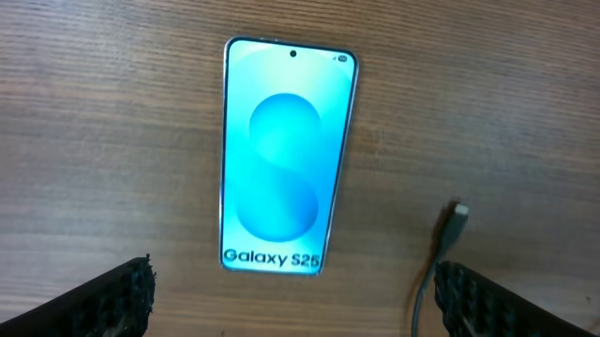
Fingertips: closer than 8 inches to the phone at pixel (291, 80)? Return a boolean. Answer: True
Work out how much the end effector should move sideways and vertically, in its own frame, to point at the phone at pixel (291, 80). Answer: Left 0.2 inches; up 1.7 inches
